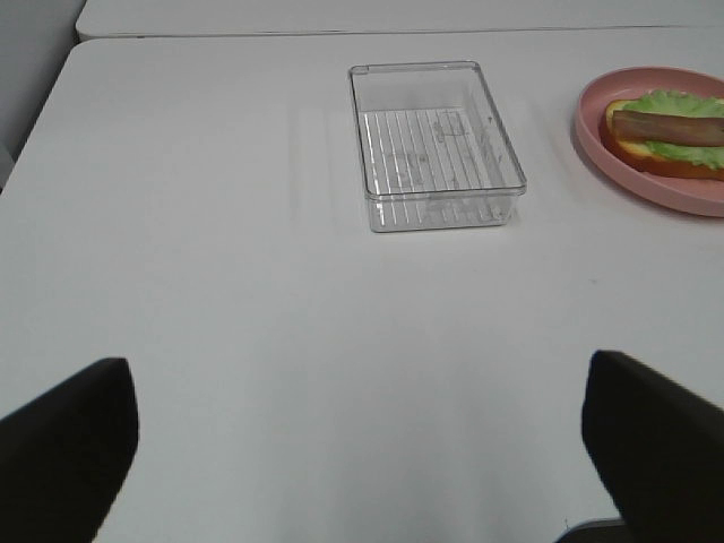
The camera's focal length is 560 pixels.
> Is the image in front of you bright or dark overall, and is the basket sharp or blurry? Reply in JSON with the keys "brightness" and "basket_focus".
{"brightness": "bright", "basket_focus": "sharp"}
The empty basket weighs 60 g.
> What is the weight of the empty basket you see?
60 g
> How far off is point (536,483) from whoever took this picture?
Approx. 0.345 metres.
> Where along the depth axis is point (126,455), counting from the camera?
Approx. 0.115 metres.
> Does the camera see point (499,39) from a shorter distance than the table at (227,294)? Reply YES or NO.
NO.
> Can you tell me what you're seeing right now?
I see a white surface with an empty wire-like basket near the top, a pink dish holding a filled bread roll at the right edge, and two dark gripper fingers at the lower corners.
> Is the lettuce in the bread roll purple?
No, the lettuce is green.
